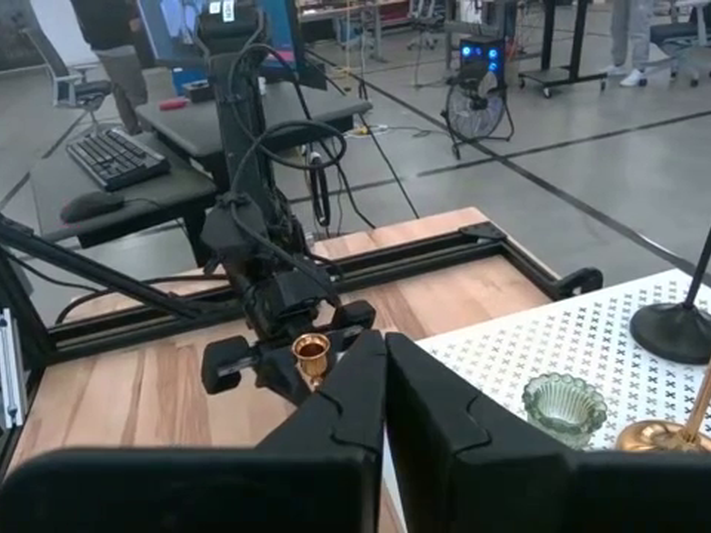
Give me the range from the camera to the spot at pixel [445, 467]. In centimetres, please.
The camera is 6.1 centimetres from the spot at pixel [445, 467].
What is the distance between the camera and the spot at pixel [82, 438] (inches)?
22.1 inches or so.
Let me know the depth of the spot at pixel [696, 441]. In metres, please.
It's roughly 0.288 metres from the lens.
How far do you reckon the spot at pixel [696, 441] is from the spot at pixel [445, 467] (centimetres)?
Roughly 30.6 centimetres.
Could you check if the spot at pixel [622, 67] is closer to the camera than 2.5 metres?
Nope.
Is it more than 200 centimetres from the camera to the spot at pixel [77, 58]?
Yep.
